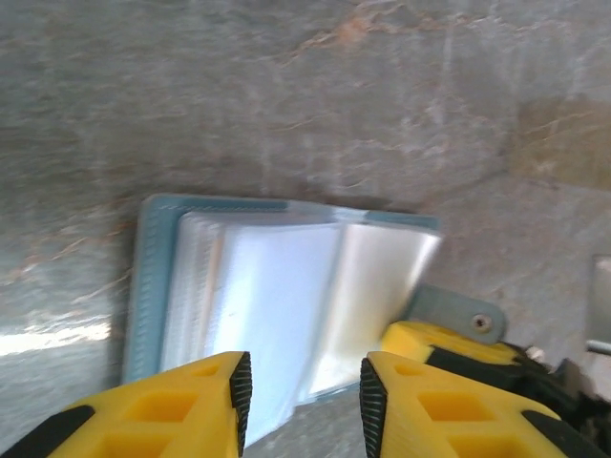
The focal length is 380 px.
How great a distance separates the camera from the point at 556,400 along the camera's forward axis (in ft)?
0.497

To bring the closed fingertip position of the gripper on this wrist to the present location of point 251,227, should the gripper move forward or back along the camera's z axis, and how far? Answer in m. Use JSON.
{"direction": "forward", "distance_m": 0.044}

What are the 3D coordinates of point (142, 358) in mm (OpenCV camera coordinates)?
(-58, 47, 136)

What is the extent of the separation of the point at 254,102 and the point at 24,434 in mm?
137

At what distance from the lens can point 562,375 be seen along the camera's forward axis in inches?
7.04

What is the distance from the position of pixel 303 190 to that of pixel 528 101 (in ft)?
0.578

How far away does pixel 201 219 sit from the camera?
132 millimetres

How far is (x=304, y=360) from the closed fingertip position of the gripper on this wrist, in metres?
0.088

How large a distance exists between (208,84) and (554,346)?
45.5cm

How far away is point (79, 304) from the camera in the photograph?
0.398 ft

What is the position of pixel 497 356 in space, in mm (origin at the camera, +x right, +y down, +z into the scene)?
(94, 61, 178)

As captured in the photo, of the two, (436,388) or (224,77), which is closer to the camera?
(436,388)

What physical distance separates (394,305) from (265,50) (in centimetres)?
15.0

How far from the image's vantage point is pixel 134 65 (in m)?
0.111

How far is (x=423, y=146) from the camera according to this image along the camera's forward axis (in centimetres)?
19.3

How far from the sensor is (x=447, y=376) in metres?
0.075

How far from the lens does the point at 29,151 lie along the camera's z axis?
102mm

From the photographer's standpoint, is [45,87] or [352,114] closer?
[45,87]

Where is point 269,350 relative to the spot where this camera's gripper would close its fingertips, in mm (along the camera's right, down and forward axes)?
(-14, 16, 65)

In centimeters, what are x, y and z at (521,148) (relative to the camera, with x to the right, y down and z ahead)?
(14.8, -5.5, 24.9)

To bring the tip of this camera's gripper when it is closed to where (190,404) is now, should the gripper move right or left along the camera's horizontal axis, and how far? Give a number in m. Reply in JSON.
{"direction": "left", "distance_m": 0.021}

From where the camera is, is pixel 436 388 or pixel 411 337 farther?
pixel 411 337

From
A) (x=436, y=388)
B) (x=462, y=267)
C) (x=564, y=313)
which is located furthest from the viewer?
(x=564, y=313)

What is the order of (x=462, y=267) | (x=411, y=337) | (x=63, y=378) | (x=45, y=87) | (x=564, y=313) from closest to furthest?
(x=45, y=87)
(x=63, y=378)
(x=411, y=337)
(x=462, y=267)
(x=564, y=313)

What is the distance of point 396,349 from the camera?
0.647 ft

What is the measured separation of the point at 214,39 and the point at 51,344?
0.112 meters

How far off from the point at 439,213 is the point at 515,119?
82mm
